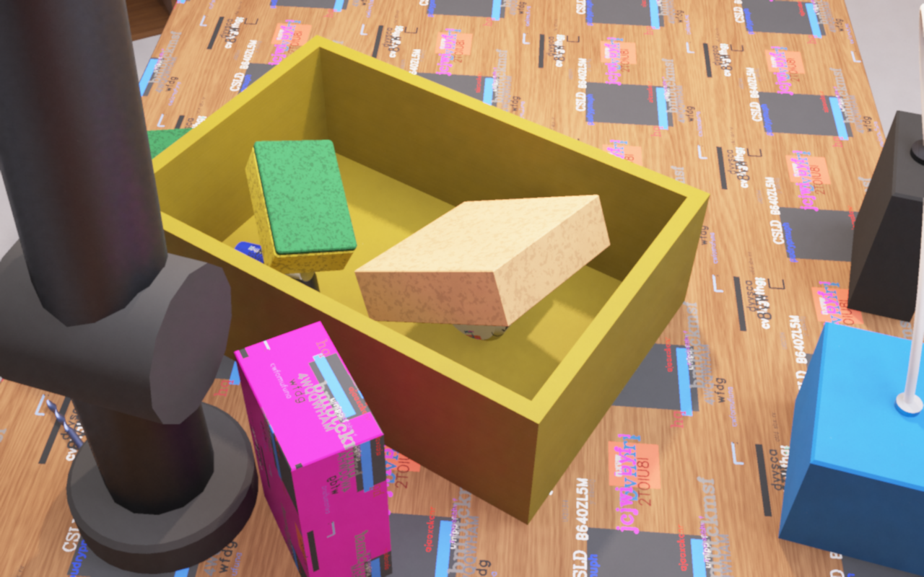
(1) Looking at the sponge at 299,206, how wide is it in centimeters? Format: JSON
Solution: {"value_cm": 7.1}
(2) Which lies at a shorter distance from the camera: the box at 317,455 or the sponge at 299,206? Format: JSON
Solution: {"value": "box"}
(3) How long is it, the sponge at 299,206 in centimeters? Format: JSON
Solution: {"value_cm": 10.5}
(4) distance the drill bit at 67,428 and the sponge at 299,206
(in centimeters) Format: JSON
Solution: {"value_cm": 24.0}
